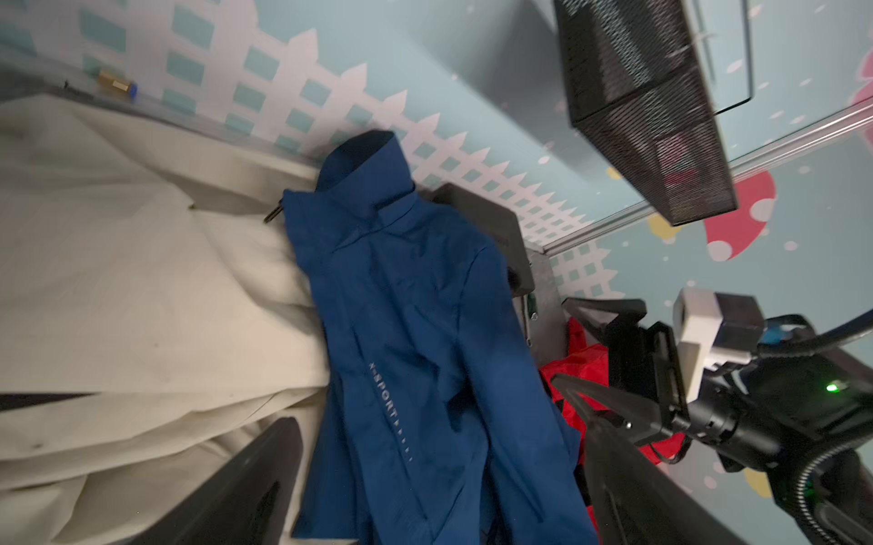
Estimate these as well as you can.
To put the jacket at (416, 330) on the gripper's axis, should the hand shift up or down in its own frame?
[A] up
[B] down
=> B
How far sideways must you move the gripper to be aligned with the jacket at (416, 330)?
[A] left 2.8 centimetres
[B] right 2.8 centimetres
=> A
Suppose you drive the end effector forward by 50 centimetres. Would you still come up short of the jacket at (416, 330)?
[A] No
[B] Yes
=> A
